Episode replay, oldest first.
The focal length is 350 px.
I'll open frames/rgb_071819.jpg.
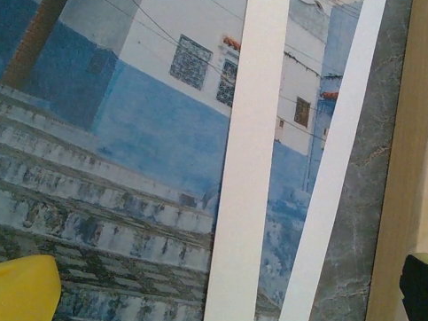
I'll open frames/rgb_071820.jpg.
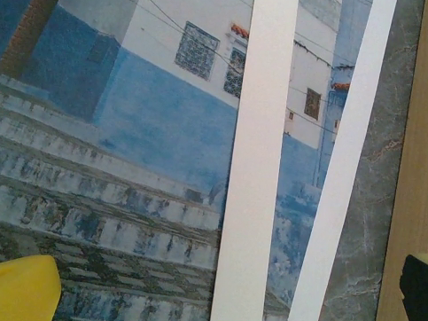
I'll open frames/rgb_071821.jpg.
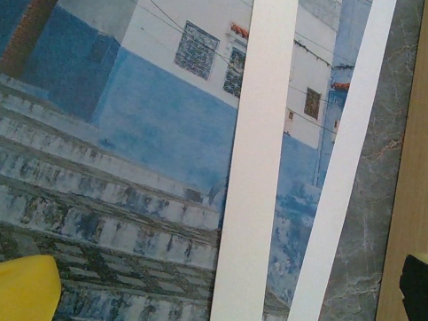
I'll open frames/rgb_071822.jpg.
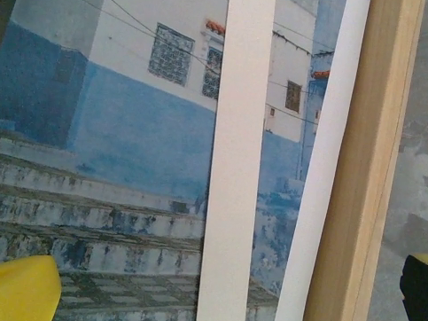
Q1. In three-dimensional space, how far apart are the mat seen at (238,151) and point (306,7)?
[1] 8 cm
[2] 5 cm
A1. 1

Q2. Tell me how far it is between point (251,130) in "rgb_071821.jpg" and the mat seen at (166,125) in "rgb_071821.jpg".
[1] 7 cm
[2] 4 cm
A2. 2

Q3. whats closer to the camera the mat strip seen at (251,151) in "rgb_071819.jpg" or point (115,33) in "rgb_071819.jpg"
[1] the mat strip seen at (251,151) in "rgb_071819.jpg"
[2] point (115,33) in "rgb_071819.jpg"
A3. 2

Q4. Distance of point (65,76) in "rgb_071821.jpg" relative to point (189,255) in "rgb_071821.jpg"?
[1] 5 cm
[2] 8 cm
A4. 2

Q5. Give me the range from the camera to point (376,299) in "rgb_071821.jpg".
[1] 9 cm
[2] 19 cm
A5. 2

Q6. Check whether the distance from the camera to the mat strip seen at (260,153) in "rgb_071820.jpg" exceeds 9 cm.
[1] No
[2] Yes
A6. 2

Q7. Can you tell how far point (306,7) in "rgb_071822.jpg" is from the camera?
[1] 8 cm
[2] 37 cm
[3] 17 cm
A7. 3

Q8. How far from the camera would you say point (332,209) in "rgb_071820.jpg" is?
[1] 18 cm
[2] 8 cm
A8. 1

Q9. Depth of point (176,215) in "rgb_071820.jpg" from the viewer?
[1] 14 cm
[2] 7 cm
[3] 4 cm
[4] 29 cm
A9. 1

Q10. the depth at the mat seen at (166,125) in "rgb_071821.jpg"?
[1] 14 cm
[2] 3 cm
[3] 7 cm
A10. 1

